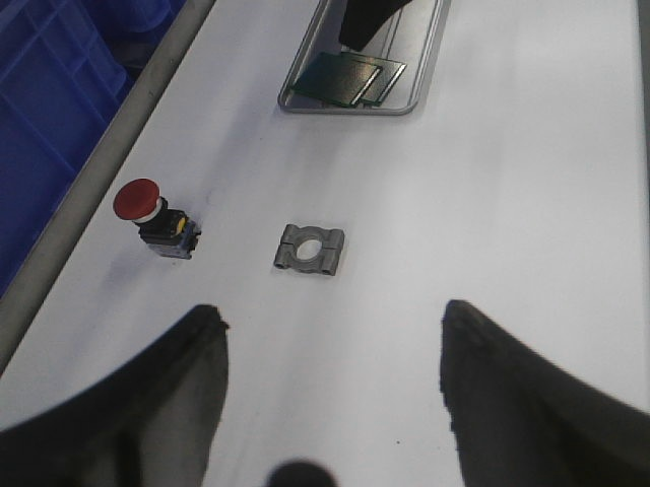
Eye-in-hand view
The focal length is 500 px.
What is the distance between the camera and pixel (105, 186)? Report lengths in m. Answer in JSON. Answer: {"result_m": 0.500}
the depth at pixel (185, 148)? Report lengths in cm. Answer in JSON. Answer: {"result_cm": 51.0}
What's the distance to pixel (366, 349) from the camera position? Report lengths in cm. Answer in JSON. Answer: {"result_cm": 35.6}
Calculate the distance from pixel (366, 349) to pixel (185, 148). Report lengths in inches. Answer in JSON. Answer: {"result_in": 11.2}
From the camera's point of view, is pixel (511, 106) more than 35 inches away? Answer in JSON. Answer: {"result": false}
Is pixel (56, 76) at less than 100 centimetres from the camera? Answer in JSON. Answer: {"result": true}
